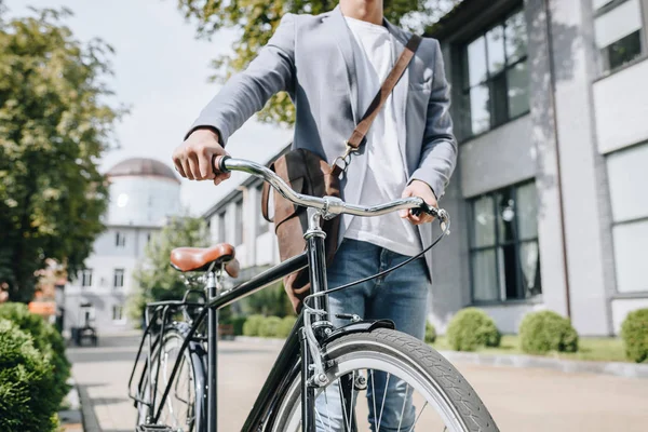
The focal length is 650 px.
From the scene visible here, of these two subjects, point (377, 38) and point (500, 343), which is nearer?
point (377, 38)

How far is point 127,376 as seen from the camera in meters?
10.9

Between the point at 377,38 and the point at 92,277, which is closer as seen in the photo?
the point at 377,38

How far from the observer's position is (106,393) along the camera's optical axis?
8320 mm

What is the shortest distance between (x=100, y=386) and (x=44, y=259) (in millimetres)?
12768

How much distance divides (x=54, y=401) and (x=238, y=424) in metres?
1.78

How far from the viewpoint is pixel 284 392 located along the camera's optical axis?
6.17 ft

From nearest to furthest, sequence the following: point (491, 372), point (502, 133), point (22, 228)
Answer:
1. point (491, 372)
2. point (502, 133)
3. point (22, 228)

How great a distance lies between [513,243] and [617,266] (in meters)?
3.13

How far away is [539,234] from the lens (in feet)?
44.3

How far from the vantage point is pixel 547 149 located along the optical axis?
44.1ft

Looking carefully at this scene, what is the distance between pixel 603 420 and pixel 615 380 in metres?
2.76

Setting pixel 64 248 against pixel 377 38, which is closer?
pixel 377 38

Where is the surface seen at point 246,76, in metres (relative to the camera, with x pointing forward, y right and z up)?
(2.03, -0.24, 0.44)

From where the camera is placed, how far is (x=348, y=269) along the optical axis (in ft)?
6.68

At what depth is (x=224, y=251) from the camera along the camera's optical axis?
2799mm

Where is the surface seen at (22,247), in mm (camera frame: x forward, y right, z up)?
(19219, -8987, -949)

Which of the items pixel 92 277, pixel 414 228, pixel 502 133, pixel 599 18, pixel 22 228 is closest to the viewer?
pixel 414 228

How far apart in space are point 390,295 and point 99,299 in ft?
193

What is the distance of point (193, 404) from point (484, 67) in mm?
14754

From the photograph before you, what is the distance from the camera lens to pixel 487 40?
632 inches

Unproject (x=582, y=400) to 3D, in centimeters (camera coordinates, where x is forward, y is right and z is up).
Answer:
(643, 258, -183)

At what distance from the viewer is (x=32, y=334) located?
5395mm
